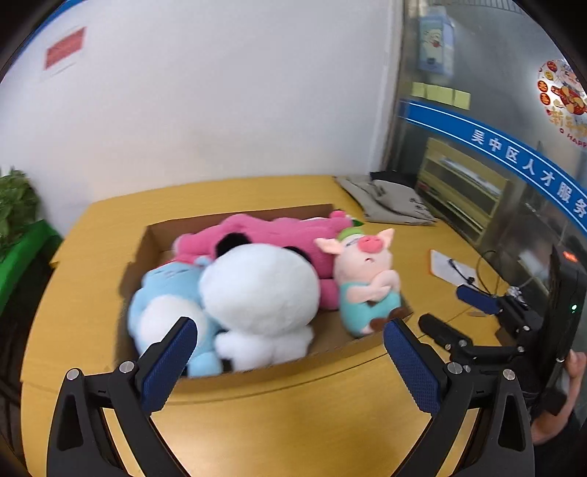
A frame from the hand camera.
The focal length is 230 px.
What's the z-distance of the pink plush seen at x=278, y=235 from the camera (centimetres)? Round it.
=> 40
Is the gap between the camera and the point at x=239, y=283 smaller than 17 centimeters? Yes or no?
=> no
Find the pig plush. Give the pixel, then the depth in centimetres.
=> x=363, y=270, 32 centimeters
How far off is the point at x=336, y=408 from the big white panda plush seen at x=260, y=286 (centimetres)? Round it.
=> 22
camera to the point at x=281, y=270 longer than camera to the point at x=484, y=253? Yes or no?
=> no
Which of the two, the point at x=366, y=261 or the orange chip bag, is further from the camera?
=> not in the image
